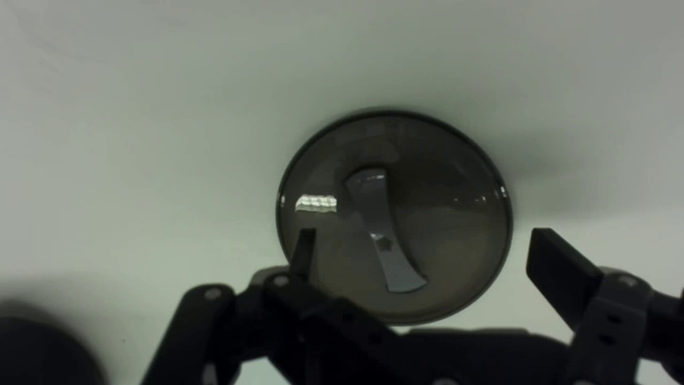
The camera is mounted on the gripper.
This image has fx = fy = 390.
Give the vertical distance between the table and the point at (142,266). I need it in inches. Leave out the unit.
0.0
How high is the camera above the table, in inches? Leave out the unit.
6.9
